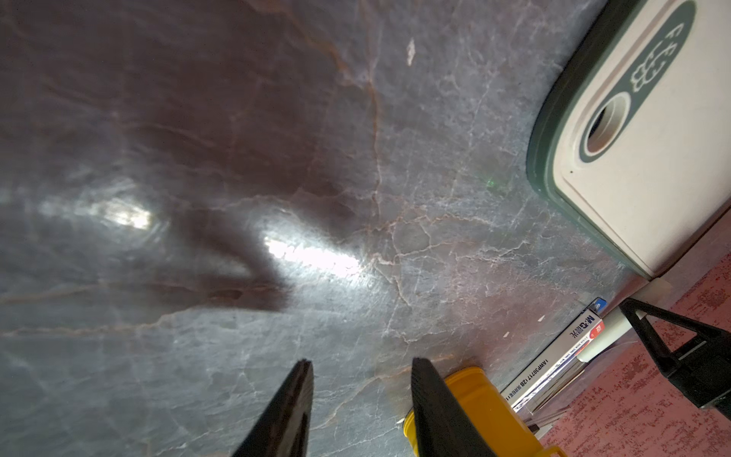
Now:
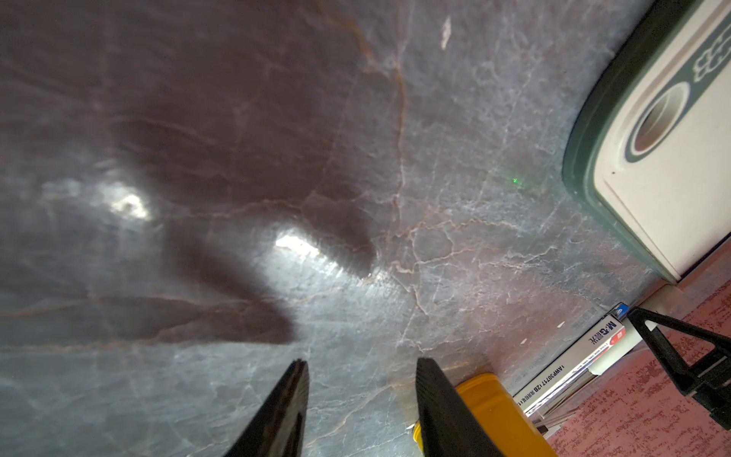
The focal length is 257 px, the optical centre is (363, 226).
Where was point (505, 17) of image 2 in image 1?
[461, 38]
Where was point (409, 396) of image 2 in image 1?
[397, 389]
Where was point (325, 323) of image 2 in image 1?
[314, 312]
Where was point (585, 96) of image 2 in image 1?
[540, 104]
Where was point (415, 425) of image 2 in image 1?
[405, 420]
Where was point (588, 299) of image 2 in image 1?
[566, 293]
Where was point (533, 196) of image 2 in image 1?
[502, 194]
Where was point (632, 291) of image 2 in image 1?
[609, 286]
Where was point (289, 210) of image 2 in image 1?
[278, 204]
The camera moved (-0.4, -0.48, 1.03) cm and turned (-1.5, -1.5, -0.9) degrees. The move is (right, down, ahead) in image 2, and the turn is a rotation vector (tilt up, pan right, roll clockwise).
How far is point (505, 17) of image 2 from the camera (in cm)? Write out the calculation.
Same point in image 1: (461, 38)
Lens distortion: small, but non-square pixels can throw off triangulation
Depth ≈ 6.9 cm
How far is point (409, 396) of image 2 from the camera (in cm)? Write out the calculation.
Same point in image 1: (397, 389)
Lens distortion: small, but non-square pixels can throw off triangulation
Depth ≈ 17.8 cm
